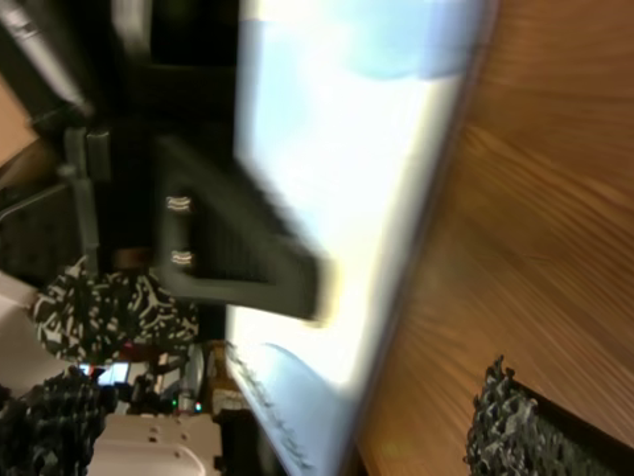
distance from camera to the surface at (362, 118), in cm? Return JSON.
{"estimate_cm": 8.7}
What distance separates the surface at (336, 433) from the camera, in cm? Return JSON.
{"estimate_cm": 11.7}
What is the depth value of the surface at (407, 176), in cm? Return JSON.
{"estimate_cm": 8.1}
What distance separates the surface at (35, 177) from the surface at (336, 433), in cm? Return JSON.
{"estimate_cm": 20.8}
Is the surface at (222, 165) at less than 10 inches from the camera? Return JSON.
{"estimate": true}
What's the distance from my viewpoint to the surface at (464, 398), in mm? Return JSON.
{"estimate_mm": 364}
